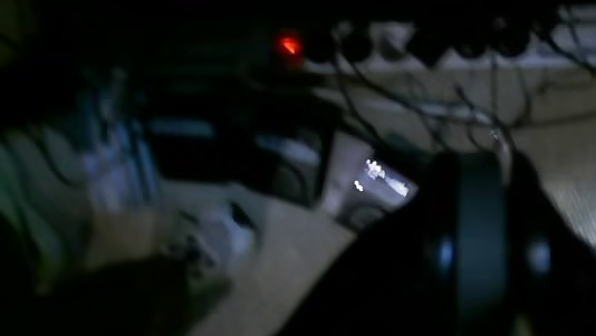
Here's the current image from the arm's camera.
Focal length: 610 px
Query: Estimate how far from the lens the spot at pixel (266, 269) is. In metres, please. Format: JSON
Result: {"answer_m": 0.923}
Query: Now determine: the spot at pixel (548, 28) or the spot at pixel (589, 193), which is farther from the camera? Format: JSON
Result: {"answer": "spot at pixel (589, 193)"}
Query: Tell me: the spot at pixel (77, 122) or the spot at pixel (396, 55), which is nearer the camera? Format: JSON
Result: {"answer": "spot at pixel (396, 55)"}
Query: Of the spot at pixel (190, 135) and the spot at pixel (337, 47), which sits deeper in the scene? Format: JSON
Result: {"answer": "spot at pixel (190, 135)"}
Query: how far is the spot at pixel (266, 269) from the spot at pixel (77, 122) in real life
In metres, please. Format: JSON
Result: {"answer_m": 0.315}
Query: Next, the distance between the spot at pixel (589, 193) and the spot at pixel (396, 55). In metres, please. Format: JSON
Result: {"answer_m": 0.298}
